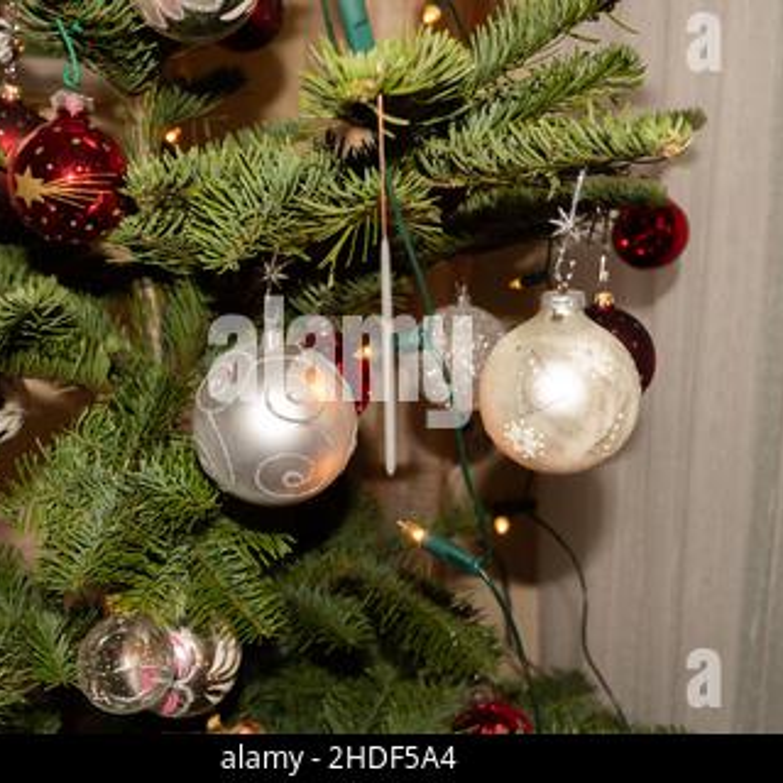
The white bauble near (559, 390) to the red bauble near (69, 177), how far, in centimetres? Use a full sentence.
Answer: In the real scene, the white bauble near (559, 390) and the red bauble near (69, 177) are separated by 26.6 cm, point to point.
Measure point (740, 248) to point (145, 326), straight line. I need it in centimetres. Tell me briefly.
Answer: Point (740, 248) and point (145, 326) are 44.9 cm apart.
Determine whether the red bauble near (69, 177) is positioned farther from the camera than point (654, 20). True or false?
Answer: false
